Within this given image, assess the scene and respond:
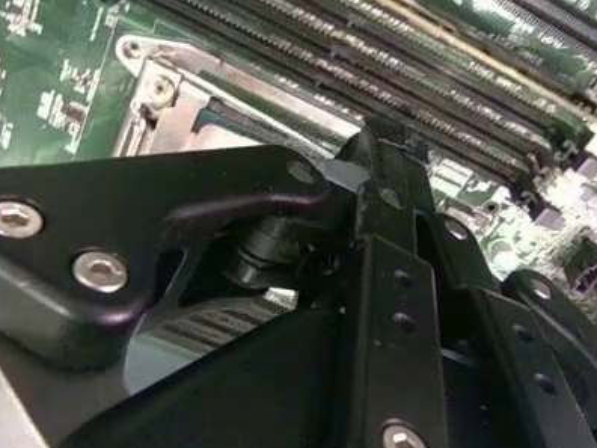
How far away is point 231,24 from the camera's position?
171mm

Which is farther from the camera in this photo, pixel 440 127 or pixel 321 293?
pixel 440 127

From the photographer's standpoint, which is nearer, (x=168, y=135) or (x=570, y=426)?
(x=570, y=426)

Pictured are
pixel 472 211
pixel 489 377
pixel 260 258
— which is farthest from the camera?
pixel 472 211

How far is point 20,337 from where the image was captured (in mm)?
70

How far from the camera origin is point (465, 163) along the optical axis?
185 mm

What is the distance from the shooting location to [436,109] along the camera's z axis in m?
0.177

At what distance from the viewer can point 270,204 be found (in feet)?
0.329

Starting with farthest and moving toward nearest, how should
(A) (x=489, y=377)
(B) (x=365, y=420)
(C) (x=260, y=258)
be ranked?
1. (C) (x=260, y=258)
2. (A) (x=489, y=377)
3. (B) (x=365, y=420)

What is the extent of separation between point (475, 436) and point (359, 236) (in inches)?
1.44

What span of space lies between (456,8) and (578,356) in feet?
0.340

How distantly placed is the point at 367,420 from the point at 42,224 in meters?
0.044

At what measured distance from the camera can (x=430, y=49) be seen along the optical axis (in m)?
0.168

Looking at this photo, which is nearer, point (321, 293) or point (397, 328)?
point (397, 328)

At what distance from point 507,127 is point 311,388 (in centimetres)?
13.2

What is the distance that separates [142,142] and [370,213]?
107mm

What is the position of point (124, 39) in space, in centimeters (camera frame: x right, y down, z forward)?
(-5.1, -5.4, 17.7)

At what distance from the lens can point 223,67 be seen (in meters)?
0.179

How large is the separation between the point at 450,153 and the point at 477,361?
0.105 m

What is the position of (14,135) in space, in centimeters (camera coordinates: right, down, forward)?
(-9.4, -3.0, 20.3)

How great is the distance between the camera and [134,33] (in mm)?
177

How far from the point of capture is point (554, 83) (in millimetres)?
171

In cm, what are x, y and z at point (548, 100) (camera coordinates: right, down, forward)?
(7.5, -3.7, 17.3)
